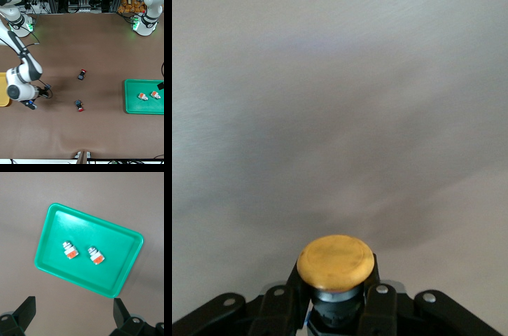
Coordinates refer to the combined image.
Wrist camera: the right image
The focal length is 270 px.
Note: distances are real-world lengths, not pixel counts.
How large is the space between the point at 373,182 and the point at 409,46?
0.094m

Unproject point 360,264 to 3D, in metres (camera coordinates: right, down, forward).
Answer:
(0.010, 0.045, 0.126)

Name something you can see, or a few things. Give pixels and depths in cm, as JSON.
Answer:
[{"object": "yellow-capped button", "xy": [337, 262], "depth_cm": 12.8}]

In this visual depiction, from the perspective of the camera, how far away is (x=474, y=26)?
152 millimetres

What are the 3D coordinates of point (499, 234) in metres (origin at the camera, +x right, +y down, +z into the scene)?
(0.133, 0.056, 0.217)

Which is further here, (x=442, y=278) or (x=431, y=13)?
(x=442, y=278)

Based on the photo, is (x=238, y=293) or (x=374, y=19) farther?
(x=238, y=293)

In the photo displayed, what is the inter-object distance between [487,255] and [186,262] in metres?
0.260

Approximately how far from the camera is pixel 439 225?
0.702 feet

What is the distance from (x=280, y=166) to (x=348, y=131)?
0.180 feet

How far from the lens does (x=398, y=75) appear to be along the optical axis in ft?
0.544

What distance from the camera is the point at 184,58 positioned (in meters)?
0.166

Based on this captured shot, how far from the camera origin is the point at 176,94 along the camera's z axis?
6.92 inches

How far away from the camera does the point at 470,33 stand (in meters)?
0.154

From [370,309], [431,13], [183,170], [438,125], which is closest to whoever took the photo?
[370,309]

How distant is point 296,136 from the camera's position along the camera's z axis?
7.29 inches

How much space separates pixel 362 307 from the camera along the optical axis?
12.8 centimetres

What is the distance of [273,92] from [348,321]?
0.137m
